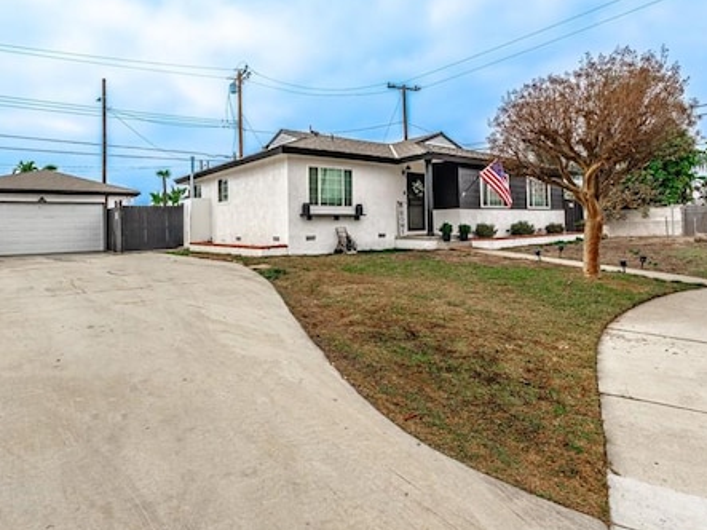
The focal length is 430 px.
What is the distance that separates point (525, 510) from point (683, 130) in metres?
11.4

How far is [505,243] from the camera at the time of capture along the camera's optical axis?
1765 cm

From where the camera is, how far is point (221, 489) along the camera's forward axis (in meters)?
2.46

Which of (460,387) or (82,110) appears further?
(82,110)

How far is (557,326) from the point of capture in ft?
21.6

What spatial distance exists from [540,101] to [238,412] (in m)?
9.81

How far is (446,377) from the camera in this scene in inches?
177

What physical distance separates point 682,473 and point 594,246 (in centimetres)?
877

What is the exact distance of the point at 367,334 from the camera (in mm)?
5719

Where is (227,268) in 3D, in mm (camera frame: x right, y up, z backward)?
(-3428, -98, -11452)

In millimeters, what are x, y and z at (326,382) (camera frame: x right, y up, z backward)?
(-282, -1142, -4274)

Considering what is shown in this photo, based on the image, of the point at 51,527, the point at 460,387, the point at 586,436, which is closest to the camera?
the point at 51,527

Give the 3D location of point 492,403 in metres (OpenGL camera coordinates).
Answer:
(1.21, -1.21, -3.99)

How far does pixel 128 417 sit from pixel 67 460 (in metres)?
0.62

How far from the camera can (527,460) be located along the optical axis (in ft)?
10.2

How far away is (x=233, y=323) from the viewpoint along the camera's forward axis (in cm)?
610

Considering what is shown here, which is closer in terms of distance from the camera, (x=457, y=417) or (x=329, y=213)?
(x=457, y=417)

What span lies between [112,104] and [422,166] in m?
21.4

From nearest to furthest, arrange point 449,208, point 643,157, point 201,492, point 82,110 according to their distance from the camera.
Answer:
point 201,492 < point 643,157 < point 449,208 < point 82,110

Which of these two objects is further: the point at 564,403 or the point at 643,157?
the point at 643,157

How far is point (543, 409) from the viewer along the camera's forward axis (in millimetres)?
3935

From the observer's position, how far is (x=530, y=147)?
10.9 meters

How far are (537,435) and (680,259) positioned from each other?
14799 mm
